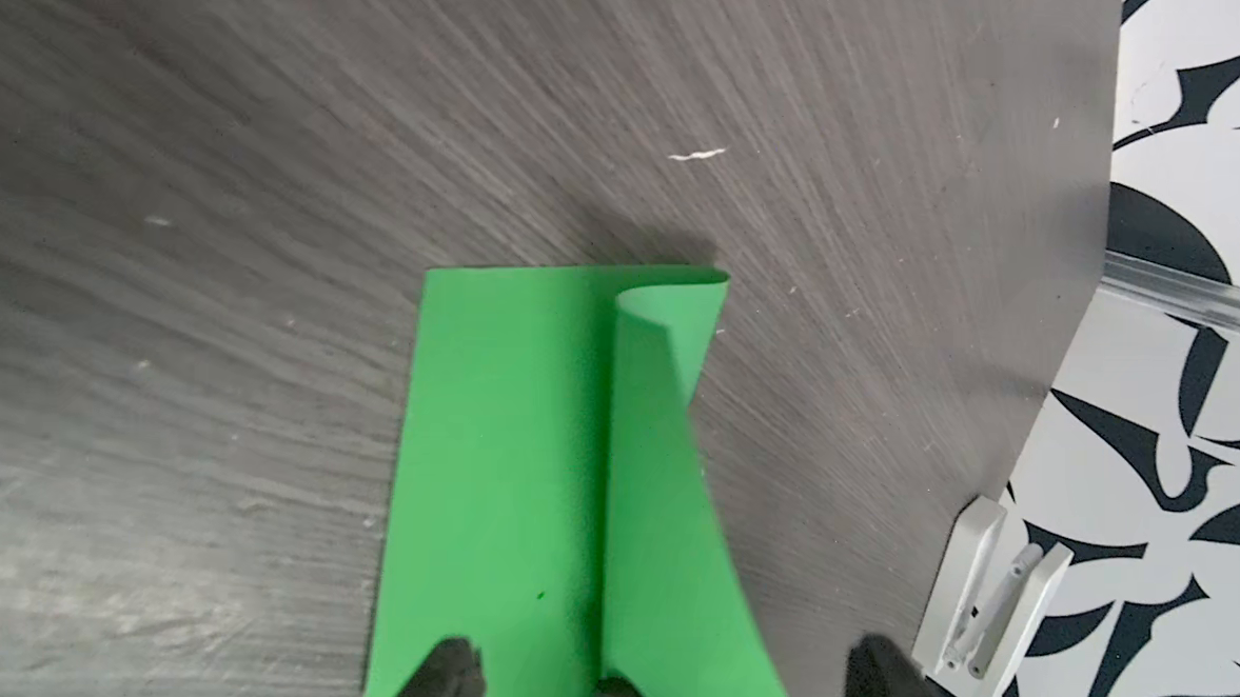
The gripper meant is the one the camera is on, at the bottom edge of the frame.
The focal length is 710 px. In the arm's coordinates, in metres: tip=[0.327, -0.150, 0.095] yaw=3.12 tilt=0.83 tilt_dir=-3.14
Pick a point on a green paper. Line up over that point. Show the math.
Green paper: at (558, 553)
Spot straight below the gripper: (351, 423)
Gap right in the image ~ 0.047 m
Gap up in the image ~ -0.067 m
Image right, in the arm's axes = (cos(yaw), sin(yaw)) = (cos(3.12), sin(3.12)) = (-1.000, 0.022)
Image up, in the arm's axes = (-sin(yaw), cos(yaw)) = (-0.022, -1.000)
Move = gap right * image right + gap up * image up = 0.047 * (-1.000, 0.022) + (-0.067) * (-0.022, -1.000) = (-0.046, 0.068) m
New position = tip + move = (0.327, -0.150) + (-0.046, 0.068) = (0.281, -0.082) m
Distance to move = sqrt((-0.046)**2 + 0.068**2) = 0.082 m
Already lined up (within 0.02 m)? 0.082 >= 0.02, so no
